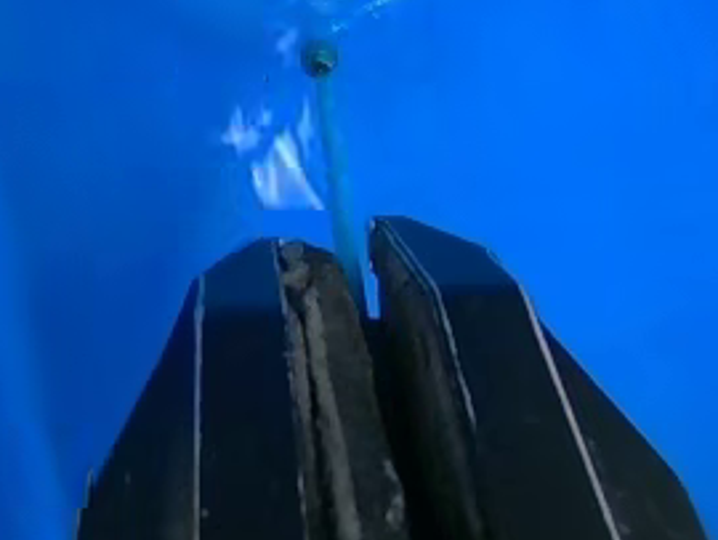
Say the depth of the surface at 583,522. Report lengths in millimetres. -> The camera is separated from the surface at 583,522 by 60 millimetres.
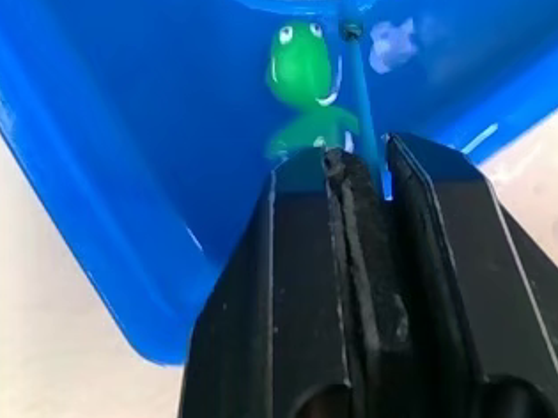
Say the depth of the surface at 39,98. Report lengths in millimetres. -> The camera is separated from the surface at 39,98 by 139 millimetres.
